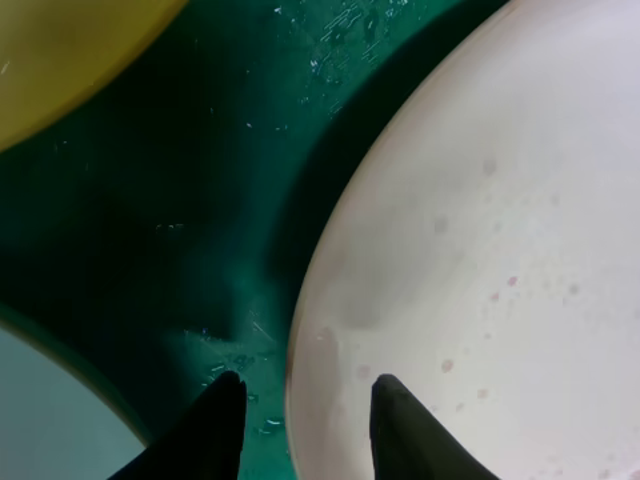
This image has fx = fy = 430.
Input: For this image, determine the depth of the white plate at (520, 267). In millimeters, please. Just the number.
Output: 112
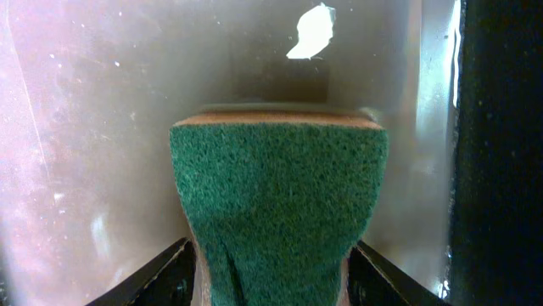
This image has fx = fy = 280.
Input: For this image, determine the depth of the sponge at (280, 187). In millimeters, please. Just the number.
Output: 69
